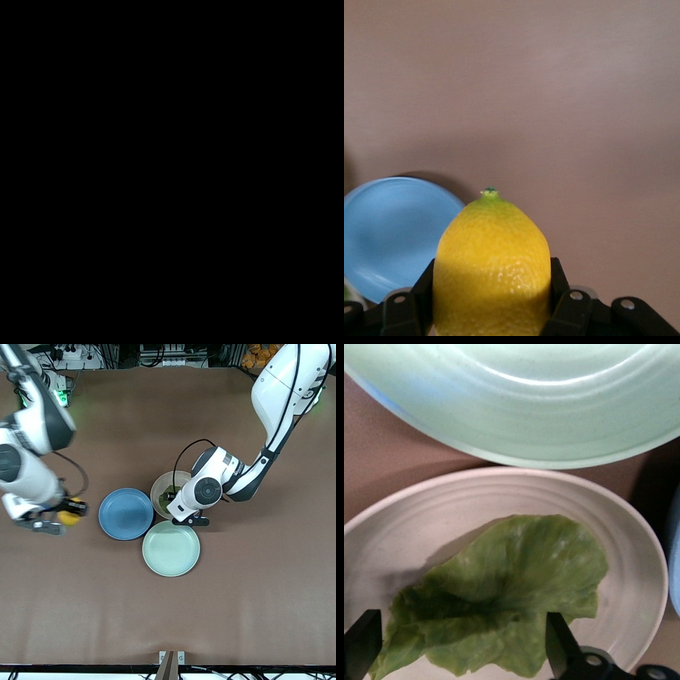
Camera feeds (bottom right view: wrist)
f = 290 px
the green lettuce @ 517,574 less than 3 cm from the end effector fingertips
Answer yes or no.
no
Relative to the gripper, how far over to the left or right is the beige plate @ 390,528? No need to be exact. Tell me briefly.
Measured left/right from the fingertips, the beige plate @ 390,528 sits 0.03 m to the left.
